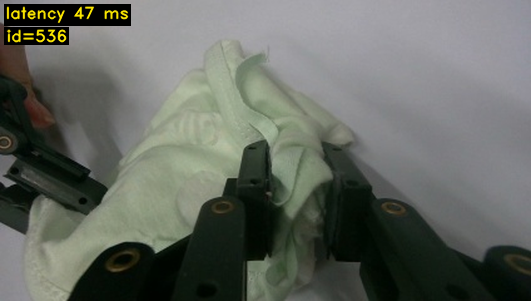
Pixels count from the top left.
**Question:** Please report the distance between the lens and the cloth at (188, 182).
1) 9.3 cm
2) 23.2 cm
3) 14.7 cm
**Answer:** 1

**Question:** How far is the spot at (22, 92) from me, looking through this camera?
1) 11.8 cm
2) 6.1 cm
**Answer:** 1

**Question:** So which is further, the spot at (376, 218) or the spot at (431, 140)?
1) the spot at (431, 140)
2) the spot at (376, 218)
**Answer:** 1

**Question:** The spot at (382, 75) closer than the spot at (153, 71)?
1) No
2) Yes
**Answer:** 2

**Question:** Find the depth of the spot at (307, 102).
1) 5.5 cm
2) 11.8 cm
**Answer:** 2

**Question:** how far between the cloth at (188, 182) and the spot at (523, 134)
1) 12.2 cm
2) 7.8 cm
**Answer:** 1

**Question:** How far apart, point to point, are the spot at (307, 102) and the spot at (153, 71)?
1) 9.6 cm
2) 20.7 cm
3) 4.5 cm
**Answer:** 1

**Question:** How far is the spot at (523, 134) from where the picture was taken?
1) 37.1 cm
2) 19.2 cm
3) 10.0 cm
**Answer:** 3

